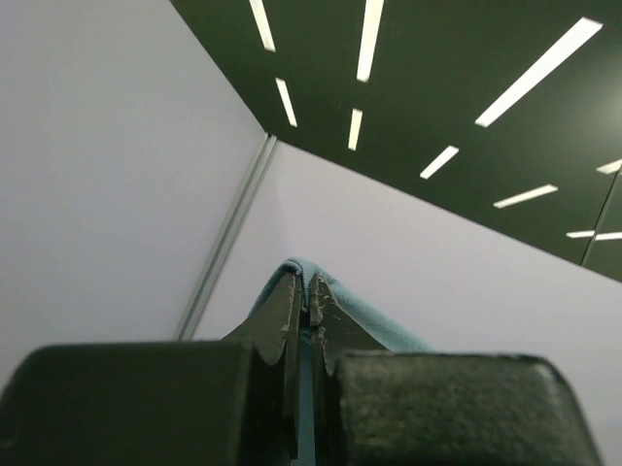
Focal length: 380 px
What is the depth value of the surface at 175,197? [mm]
The surface at 175,197 sits about 583 mm away.

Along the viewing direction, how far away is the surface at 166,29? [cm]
It's roughly 43 cm from the lens.

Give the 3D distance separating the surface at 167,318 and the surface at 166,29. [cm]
Roughly 49 cm in a straight line.

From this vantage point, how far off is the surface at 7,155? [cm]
Somewhere near 32 cm.

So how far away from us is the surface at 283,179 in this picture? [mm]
It's about 808 mm away.

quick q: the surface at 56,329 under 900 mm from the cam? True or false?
True

